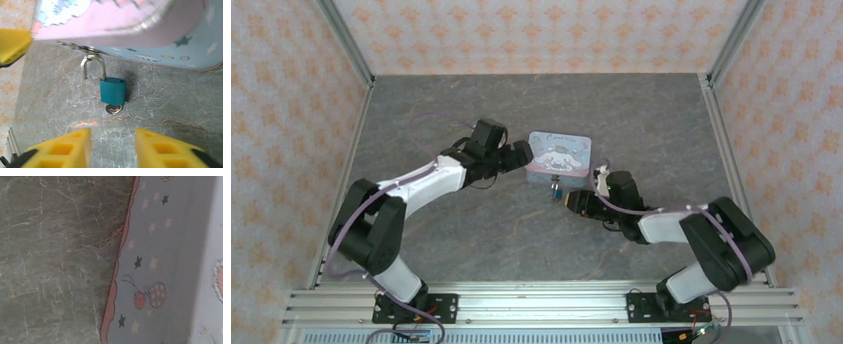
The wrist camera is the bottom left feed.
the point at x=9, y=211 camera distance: 16.0cm
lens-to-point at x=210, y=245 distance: 11.9cm
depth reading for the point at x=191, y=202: 13.2cm
